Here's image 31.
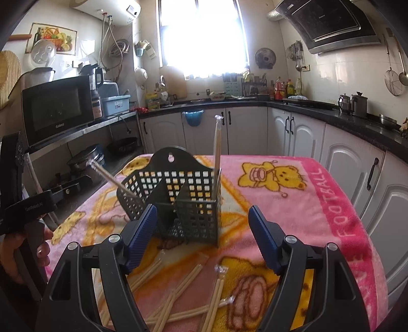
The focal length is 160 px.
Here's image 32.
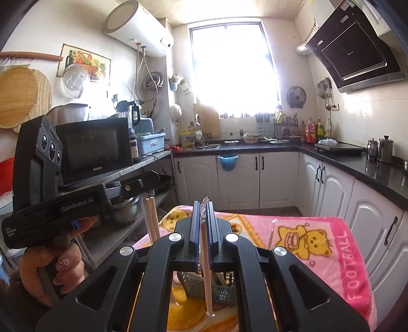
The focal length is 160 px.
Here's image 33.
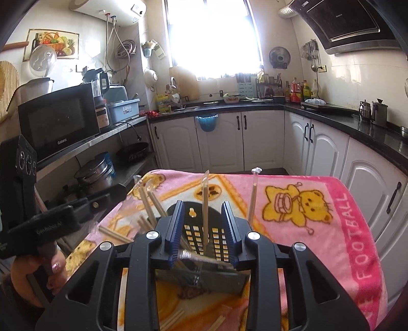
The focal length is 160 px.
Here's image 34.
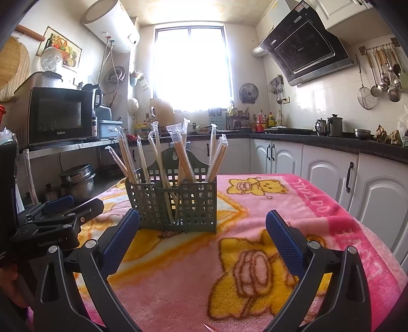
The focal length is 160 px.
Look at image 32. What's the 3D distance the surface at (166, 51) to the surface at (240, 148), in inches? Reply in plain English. It's about 56.7 inches.
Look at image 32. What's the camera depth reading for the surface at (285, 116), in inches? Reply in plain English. Around 64.5 inches.
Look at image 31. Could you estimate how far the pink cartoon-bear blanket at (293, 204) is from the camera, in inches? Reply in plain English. 12.5 inches from the camera.
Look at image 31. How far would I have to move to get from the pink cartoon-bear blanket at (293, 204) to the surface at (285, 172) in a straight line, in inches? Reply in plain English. Estimated: 6.3 inches.
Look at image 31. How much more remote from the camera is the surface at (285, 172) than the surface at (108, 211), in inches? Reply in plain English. About 3.5 inches further away.
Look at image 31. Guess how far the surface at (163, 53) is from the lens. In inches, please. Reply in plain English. About 63.8 inches from the camera.
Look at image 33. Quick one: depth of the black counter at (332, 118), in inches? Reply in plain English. I'd say 23.7 inches.
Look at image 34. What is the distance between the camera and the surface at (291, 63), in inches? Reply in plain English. 43.4 inches.
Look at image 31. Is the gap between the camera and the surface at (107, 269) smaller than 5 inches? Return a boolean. True
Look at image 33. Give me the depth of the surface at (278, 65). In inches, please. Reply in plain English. Roughly 55.6 inches from the viewpoint.
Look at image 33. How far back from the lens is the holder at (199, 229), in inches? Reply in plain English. The camera is 8.9 inches from the holder at (199, 229).
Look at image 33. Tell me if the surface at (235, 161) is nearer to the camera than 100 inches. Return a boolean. True
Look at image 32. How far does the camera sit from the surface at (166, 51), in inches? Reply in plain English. It's roughly 57.3 inches from the lens.
